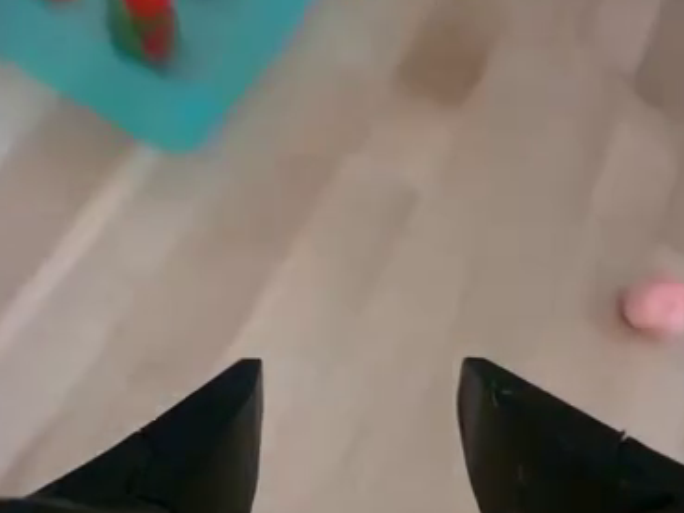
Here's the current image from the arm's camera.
> Compared to the spot at pixel column 479, row 402, how much farther from the lens is the spot at pixel column 69, row 195?
roughly 189 mm
> Compared to the spot at pixel column 536, row 406, how much farther from the lens is the spot at pixel column 332, row 373?
roughly 201 mm
> Compared to the spot at pixel column 121, row 286, how much farther from the lens is the spot at pixel column 608, row 282?
roughly 78 mm
> Could you estimate how far the spot at pixel column 497, row 232 is from the camera?
roughly 344 mm
> Report the point-to-point distance between the spot at pixel column 69, row 195 and the spot at pixel column 497, row 232.
roughly 227 mm
